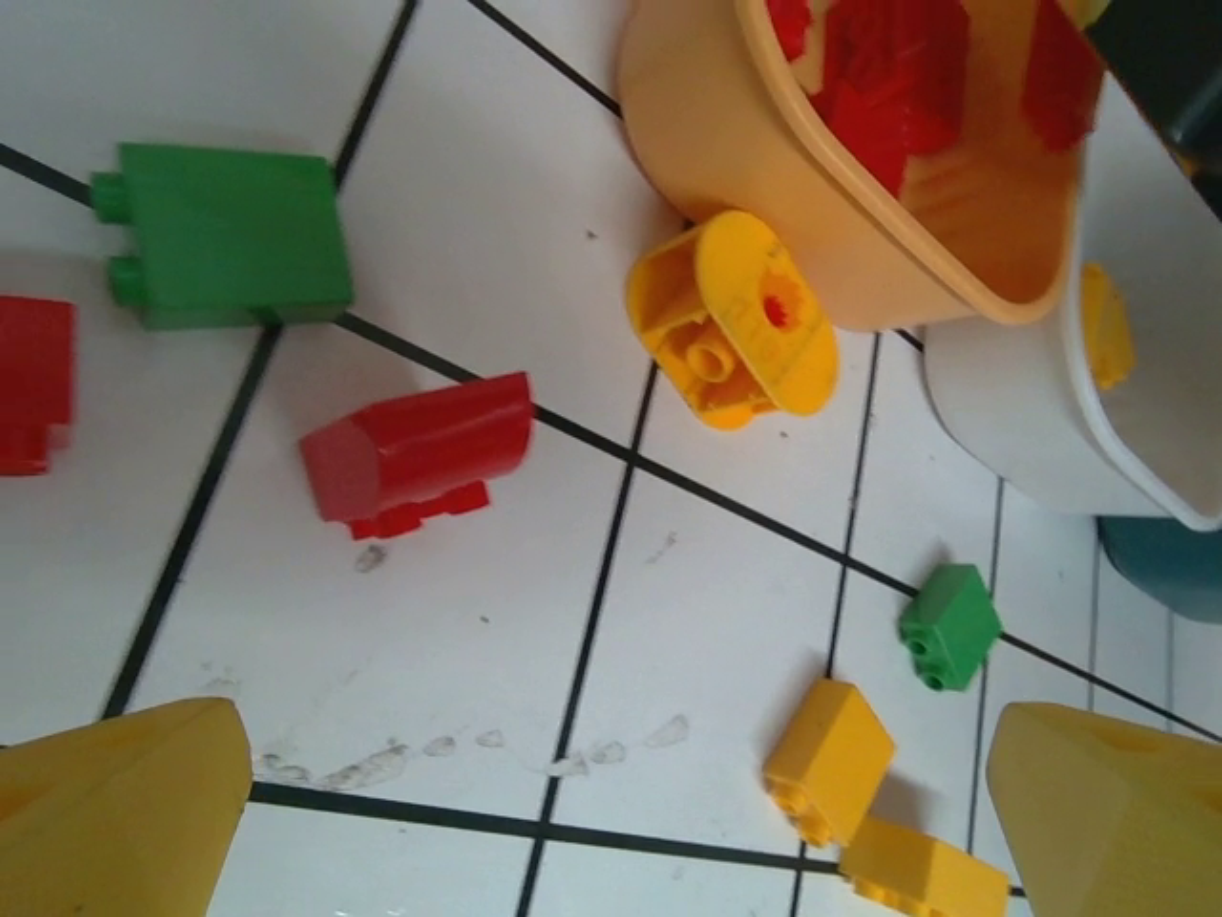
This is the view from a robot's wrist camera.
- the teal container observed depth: 14.3 in
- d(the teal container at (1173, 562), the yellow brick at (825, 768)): 9.9 in
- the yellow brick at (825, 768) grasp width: 1.4 in
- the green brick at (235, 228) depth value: 5.7 in
